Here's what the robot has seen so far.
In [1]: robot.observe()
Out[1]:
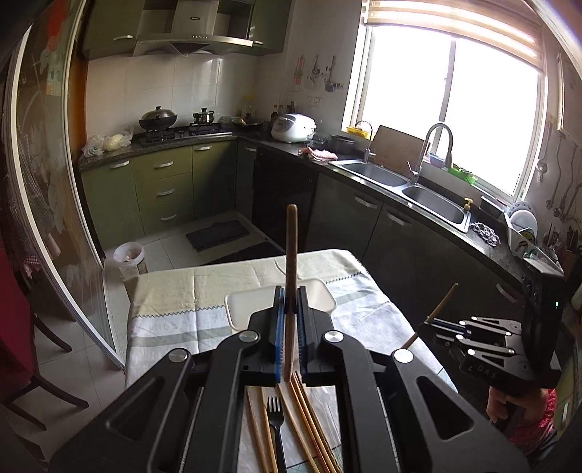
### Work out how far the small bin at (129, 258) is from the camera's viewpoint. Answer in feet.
4 ft

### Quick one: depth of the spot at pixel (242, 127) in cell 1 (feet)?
6 ft

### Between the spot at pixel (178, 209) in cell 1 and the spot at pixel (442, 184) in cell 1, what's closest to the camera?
the spot at pixel (442, 184) in cell 1

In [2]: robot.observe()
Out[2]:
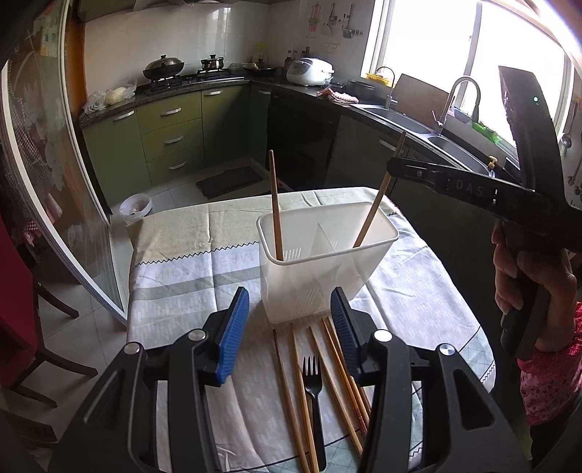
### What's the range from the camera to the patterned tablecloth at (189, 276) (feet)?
1 ft

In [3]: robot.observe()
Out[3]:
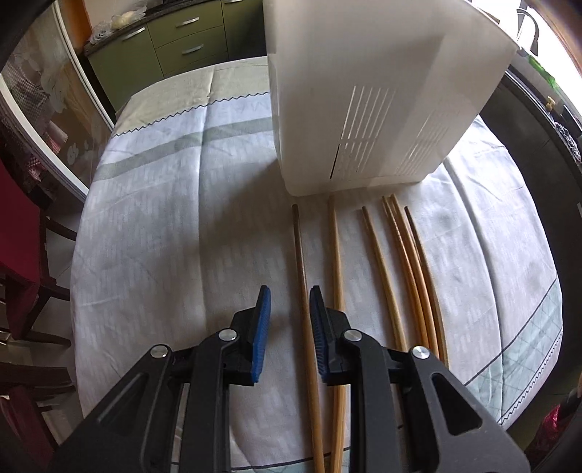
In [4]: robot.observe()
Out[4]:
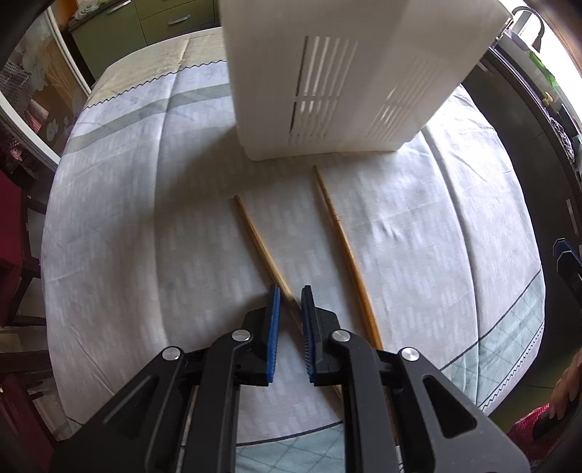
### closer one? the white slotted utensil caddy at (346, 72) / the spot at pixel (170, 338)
the white slotted utensil caddy at (346, 72)

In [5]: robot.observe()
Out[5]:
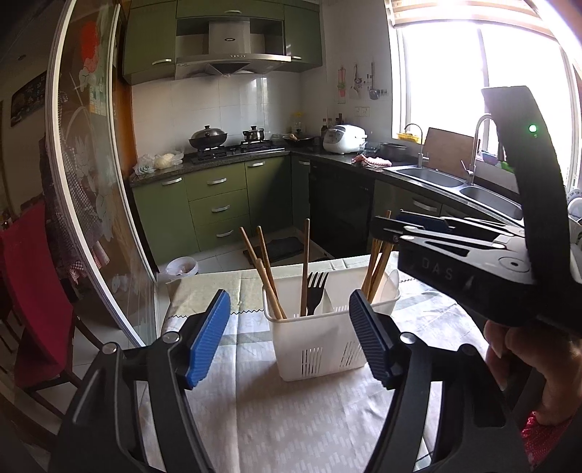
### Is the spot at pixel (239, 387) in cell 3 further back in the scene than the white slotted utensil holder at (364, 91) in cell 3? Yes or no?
yes

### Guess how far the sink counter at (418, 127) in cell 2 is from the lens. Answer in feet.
3 ft

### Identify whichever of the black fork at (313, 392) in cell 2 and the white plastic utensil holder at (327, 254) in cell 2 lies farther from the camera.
the black fork

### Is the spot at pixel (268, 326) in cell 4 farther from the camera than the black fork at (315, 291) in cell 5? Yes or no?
no

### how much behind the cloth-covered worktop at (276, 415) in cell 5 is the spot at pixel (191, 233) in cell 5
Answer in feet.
5 ft

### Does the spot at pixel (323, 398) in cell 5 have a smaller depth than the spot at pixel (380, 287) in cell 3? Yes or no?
no

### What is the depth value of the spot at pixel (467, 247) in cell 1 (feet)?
2 ft

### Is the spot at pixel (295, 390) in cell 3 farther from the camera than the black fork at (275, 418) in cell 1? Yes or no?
no

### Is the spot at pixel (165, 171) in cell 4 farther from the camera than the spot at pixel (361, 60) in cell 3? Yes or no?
yes

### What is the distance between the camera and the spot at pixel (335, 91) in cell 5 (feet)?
6 ft

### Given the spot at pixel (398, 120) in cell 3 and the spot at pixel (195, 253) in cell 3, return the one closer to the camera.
the spot at pixel (398, 120) in cell 3

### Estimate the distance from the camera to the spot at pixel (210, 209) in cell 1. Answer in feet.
6 ft

